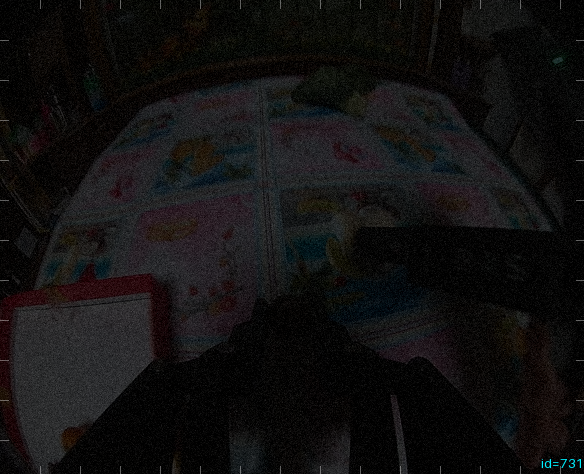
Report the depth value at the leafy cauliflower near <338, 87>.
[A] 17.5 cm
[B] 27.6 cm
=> B
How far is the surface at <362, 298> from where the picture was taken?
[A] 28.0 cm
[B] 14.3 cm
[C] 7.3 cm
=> B
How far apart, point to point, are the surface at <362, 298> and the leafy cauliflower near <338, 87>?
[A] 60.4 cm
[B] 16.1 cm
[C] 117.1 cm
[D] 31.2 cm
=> D
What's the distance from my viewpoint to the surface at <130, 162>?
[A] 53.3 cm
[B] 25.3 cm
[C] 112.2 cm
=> B
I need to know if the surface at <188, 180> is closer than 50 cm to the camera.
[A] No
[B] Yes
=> B
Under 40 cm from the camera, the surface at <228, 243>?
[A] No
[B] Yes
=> B
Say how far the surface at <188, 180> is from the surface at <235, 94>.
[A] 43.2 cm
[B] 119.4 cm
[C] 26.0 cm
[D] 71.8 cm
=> C
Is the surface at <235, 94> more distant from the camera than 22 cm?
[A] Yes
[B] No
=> A
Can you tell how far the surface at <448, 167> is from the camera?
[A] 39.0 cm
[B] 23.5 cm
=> B
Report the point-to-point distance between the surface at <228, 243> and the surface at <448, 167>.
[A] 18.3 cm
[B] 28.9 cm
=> B
